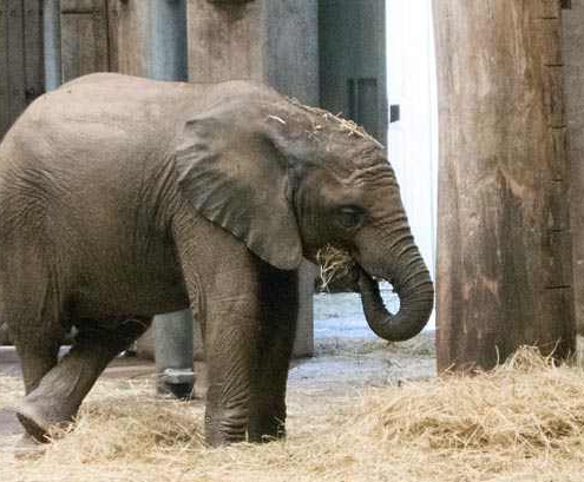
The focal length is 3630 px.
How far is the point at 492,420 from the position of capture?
13.0 meters

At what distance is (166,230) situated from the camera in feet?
46.7

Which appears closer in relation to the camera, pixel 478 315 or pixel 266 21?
pixel 478 315

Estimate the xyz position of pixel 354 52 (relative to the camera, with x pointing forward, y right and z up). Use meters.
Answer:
(27.26, 0.47, 1.42)

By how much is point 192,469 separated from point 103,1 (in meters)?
11.7

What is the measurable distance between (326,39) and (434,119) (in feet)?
4.96

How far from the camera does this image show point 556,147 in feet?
50.1

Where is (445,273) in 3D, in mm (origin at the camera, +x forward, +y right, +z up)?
(15294, 645, -139)

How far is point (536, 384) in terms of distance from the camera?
1381 cm

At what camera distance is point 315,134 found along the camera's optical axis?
13.9 m

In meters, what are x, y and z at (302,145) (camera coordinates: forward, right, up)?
(13.83, 0.04, 0.36)

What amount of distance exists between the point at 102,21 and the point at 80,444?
10.9m

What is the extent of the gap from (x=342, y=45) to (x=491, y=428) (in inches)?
571

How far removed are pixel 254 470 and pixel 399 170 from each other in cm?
1420

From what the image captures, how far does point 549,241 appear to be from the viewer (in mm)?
15162

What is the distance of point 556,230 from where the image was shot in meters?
15.2

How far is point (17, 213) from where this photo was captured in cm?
1445

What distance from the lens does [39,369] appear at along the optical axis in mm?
14946

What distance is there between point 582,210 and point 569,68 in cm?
84

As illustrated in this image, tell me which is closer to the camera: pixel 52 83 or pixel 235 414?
pixel 235 414

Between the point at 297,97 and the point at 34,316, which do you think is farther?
the point at 297,97
